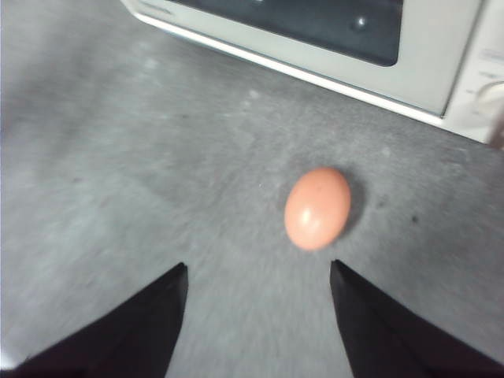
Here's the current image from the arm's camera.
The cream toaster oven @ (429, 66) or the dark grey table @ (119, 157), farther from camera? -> dark grey table
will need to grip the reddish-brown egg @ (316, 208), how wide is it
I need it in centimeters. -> 4.5
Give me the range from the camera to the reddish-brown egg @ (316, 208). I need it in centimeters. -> 23.6
